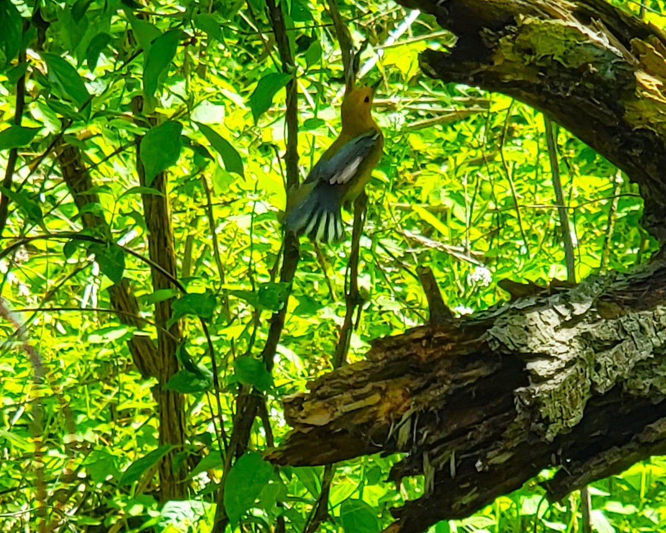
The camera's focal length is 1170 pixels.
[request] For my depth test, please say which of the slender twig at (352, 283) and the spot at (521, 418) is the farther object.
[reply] the slender twig at (352, 283)
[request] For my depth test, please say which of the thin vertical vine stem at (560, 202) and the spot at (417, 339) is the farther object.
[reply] the thin vertical vine stem at (560, 202)
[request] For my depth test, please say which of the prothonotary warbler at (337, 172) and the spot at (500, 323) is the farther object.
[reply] the prothonotary warbler at (337, 172)
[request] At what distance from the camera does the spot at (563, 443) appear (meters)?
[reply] approximately 0.772 m
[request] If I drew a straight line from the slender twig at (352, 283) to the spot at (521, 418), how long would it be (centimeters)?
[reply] approximately 20.5 cm
